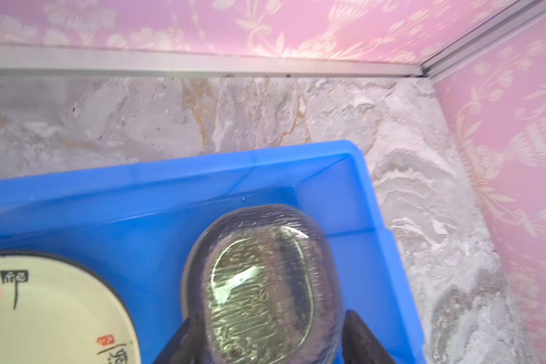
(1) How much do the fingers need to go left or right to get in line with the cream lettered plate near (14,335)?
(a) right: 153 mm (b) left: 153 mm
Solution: b
